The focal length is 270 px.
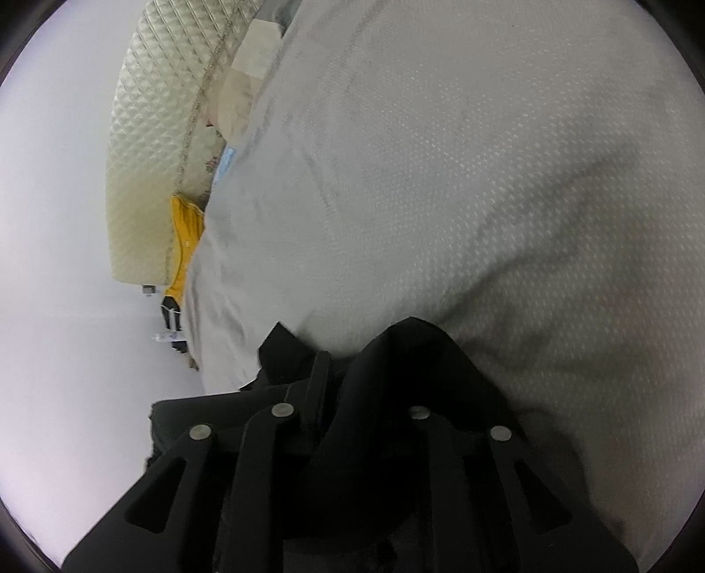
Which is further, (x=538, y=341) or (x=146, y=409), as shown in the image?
(x=146, y=409)

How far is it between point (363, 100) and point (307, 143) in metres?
0.114

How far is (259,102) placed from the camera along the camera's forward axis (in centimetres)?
45.6

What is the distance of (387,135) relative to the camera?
219 millimetres

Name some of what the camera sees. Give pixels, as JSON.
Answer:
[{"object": "white wall", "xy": [65, 308]}]

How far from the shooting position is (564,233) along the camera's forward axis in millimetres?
115

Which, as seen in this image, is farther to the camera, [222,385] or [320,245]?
[222,385]

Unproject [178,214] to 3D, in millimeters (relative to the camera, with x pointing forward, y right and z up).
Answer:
(908, -698, 312)

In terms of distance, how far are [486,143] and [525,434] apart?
196 mm

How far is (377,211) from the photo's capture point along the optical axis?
23.4 centimetres

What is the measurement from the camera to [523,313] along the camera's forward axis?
0.454ft

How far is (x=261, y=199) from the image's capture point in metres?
0.452

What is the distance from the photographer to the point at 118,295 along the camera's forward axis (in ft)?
4.156

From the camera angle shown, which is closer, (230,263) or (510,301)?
(510,301)

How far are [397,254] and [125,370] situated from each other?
6.179ft

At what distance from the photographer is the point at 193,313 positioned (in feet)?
3.216

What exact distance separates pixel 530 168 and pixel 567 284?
2.87 inches

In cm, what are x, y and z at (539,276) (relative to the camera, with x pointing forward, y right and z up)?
(12.9, 10.9, 0.9)
